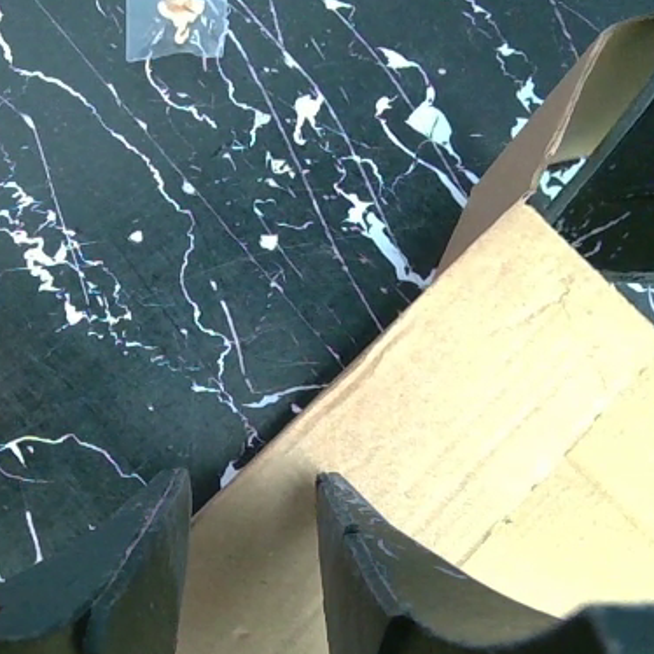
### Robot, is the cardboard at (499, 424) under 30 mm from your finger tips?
no

